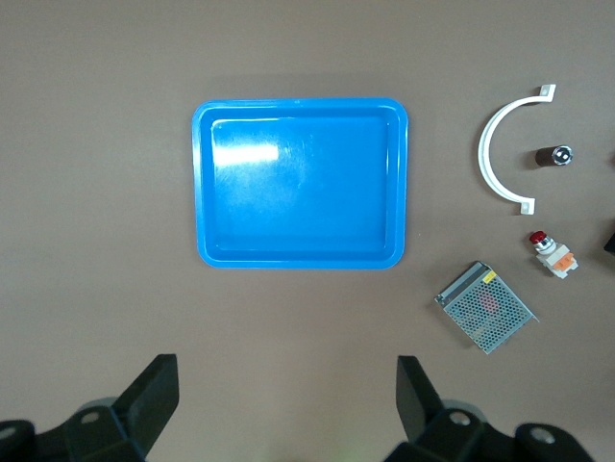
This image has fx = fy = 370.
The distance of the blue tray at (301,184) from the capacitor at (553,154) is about 383 millimeters.
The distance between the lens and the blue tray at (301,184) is 610 millimeters.
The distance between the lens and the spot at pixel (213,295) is 646 millimeters.
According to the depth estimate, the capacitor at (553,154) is 546 millimeters from the camera.
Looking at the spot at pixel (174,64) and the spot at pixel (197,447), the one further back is the spot at pixel (197,447).
